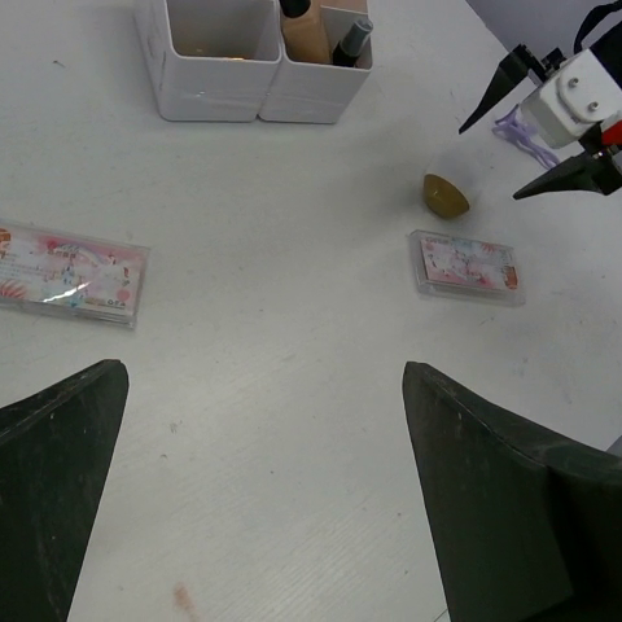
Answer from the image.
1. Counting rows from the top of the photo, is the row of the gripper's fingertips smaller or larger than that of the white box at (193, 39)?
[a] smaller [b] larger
b
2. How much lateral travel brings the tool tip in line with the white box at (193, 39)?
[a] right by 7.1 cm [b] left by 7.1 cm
b
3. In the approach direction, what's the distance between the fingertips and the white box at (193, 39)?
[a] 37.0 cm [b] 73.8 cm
a
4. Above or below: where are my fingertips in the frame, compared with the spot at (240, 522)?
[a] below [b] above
b
